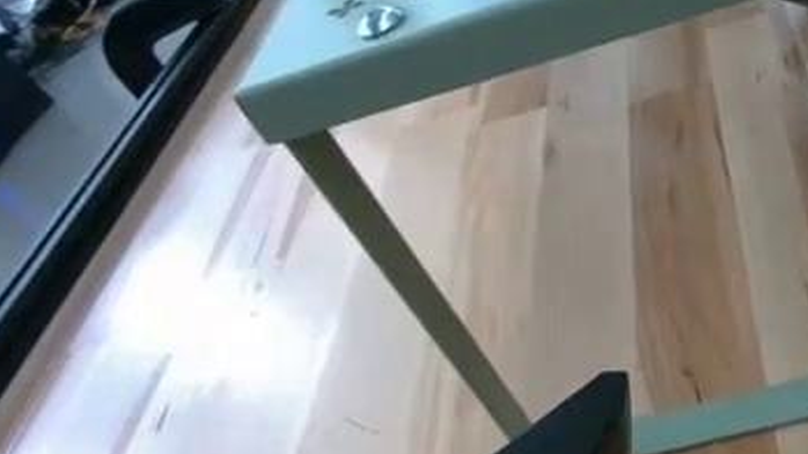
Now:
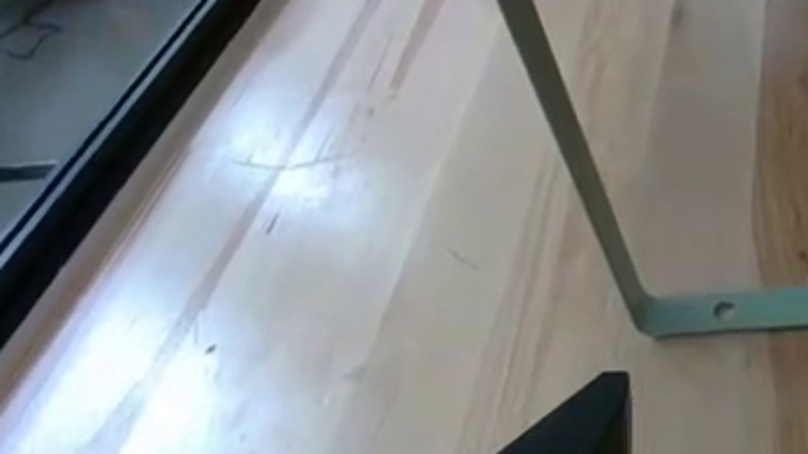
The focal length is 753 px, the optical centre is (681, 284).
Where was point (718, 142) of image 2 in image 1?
[598, 271]
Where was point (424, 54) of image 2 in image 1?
[309, 219]
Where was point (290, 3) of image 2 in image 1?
[171, 183]
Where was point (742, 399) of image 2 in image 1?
out of view
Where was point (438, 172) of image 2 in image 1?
[330, 337]
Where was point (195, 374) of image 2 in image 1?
out of view
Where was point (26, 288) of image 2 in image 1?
out of view
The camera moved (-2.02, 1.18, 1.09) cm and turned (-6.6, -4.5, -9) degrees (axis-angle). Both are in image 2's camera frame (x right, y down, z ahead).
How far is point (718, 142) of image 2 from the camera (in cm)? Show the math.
Same point in image 1: (598, 271)
Lens distortion: small
Without the rotation = (598, 271) rotated by (6.6, 4.5, 9) degrees = (667, 176)
Shift in x = 667 - 718 = -51 px
Pixels from centre = 667 - 681 = -14 px
Depth = (focal length * move right - pixels from centre * move ahead) / shift = (753 * (-2.02) - (-14) * 1.09) / (-51) = (-1521.06 - (-15.26)) / (-51) = -1505.8 / (-51) = 29.5 cm
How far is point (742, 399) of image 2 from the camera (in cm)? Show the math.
Same point in image 1: out of view, so can't triangulate
Estimated depth: about 22.7 cm
